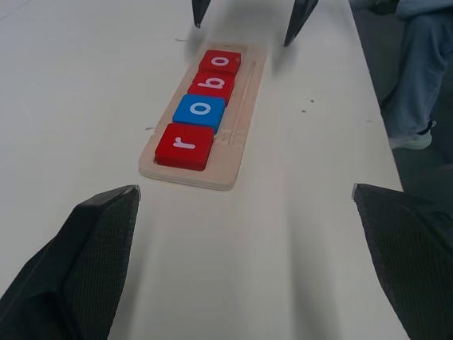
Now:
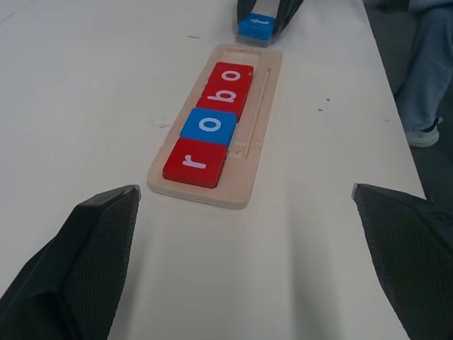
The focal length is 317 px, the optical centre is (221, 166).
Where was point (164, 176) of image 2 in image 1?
[155, 161]
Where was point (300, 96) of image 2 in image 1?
[285, 89]
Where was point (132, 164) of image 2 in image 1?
[125, 152]
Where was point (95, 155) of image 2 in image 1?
[89, 144]
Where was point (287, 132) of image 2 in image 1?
[273, 121]
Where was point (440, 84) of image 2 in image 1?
[430, 87]
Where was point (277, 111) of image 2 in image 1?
[264, 103]
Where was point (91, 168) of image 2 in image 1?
[85, 156]
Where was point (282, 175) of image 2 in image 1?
[268, 159]
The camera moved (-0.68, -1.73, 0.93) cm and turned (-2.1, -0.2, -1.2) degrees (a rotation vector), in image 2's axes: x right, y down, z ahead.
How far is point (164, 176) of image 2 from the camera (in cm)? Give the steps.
Match in image 1: (155, 161)
Lens distortion: small
With the camera's turn undone = (155, 161) rotated by (2.1, 0.2, 1.2) degrees = (156, 148)
Disparity in y = 148 - 176 = -28 px
Pixels from centre = 148 - 166 = -18 px
Depth = (focal length * move down - pixels from centre * move ahead) / disparity = (317 * (-1.73) - (-18) * 0.93) / (-28) = (-548.41 - (-16.74)) / (-28) = -531.67 / (-28) = 19.0 cm
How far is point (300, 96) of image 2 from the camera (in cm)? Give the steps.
Match in image 1: (285, 89)
Lens distortion: small
With the camera's turn undone = (285, 89) rotated by (2.1, 0.2, 1.2) degrees = (289, 78)
Disparity in y = 78 - 96 = -18 px
Pixels from centre = 78 - 166 = -88 px
Depth = (focal length * move down - pixels from centre * move ahead) / disparity = (317 * (-1.73) - (-88) * 0.93) / (-18) = (-548.41 - (-81.84)) / (-18) = -466.57 / (-18) = 25.9 cm
